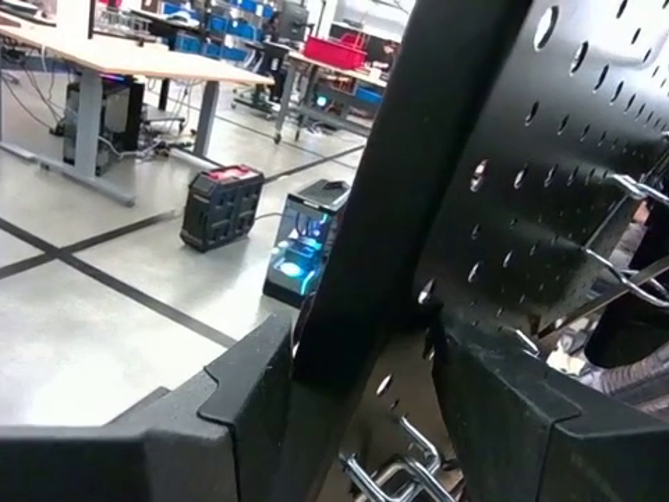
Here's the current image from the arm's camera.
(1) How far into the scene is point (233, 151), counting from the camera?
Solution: 387.6 centimetres.
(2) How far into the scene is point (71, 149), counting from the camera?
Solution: 265.9 centimetres.
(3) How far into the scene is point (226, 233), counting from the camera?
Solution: 234.6 centimetres.
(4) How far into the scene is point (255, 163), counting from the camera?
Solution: 376.9 centimetres.
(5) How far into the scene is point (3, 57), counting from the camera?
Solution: 256.8 centimetres.
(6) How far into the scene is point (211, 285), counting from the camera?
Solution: 203.3 centimetres.
